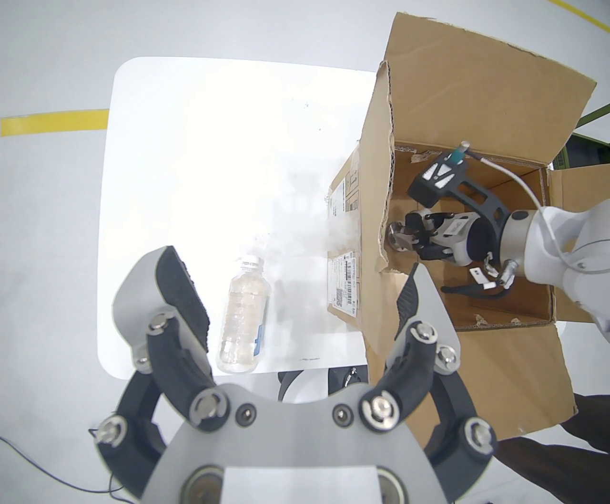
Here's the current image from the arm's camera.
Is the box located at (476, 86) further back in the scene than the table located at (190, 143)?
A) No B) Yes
A
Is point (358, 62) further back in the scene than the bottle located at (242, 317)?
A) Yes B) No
A
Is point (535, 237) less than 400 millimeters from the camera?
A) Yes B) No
A
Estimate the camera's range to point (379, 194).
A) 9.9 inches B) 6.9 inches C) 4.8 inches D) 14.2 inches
B
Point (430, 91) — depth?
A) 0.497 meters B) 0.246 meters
B
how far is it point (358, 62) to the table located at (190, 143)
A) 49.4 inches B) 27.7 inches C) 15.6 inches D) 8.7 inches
A
